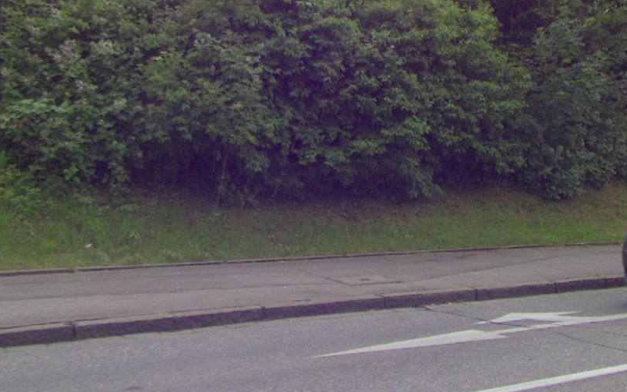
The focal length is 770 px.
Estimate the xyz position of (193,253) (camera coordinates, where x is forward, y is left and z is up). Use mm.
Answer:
(10057, 1559, -717)

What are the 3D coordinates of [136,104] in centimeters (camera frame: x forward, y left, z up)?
(1130, 264, 130)

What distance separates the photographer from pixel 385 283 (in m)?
8.80

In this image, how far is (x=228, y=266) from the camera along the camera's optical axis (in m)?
9.55

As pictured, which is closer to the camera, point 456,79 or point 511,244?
point 511,244

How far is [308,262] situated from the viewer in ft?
33.0

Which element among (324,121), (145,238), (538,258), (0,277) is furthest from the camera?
(324,121)

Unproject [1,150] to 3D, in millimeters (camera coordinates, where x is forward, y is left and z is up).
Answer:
(11255, 4610, 662)

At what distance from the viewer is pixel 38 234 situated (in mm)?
9673

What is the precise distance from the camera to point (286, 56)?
38.5ft

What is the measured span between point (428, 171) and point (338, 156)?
145 inches

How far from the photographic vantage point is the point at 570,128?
53.0 feet

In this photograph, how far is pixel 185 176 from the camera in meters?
12.3

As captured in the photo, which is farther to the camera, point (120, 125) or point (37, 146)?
point (120, 125)

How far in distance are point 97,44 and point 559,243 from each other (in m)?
8.20

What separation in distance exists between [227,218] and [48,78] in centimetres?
347

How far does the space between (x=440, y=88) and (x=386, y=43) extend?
51.1 inches

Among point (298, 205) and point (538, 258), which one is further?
point (298, 205)

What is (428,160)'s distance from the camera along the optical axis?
14303 mm

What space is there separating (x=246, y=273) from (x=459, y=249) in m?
4.06

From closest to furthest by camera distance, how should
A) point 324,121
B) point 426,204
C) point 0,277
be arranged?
1. point 0,277
2. point 324,121
3. point 426,204

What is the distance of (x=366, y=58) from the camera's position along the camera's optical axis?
12.5 m

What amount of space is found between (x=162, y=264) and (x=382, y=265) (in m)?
2.84
